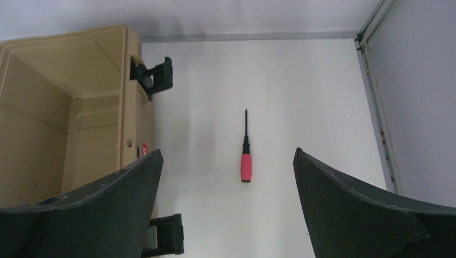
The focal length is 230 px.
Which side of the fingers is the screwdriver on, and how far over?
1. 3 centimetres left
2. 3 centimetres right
2
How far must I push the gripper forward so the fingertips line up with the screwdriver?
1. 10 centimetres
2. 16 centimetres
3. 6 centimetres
2
